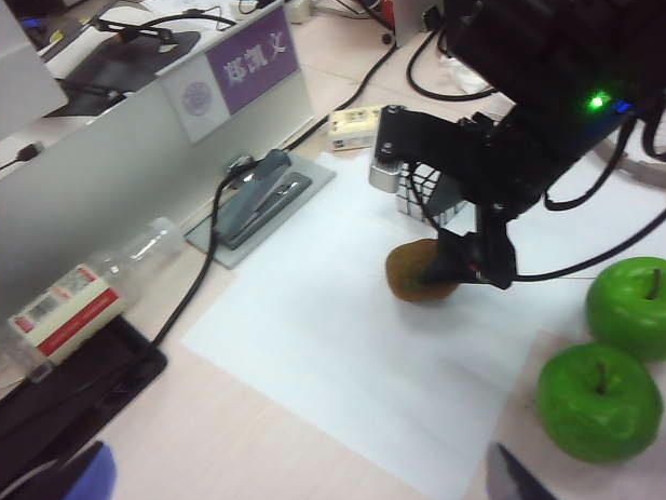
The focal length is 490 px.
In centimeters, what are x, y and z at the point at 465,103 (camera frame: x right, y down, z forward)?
(18.1, -20.0, 66.7)

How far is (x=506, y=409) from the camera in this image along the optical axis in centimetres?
39.2

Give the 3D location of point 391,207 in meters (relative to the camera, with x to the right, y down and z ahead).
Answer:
(0.067, -0.049, 0.563)

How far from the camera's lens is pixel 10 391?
494 mm

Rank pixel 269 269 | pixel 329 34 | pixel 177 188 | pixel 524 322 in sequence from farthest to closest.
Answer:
pixel 329 34, pixel 177 188, pixel 269 269, pixel 524 322

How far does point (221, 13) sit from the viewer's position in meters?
0.989

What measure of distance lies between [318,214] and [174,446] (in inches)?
11.30

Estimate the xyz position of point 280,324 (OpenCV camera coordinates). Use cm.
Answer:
(-5.3, 7.4, 48.8)

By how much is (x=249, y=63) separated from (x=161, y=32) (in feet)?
1.091

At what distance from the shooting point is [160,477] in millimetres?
411

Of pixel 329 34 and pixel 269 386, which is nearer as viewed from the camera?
pixel 269 386

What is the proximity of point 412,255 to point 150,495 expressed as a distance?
0.299 metres

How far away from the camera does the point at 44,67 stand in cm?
54.7

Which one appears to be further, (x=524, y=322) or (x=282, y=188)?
(x=282, y=188)

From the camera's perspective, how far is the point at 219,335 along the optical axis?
49.4cm

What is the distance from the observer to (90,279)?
492 mm

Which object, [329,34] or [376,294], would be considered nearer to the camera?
[376,294]

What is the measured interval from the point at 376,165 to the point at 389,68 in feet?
1.526

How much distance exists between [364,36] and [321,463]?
702 mm

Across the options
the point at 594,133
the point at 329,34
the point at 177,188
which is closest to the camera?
the point at 594,133

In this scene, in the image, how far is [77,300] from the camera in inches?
18.93

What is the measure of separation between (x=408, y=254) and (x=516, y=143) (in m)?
0.159

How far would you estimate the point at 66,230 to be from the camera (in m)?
0.508
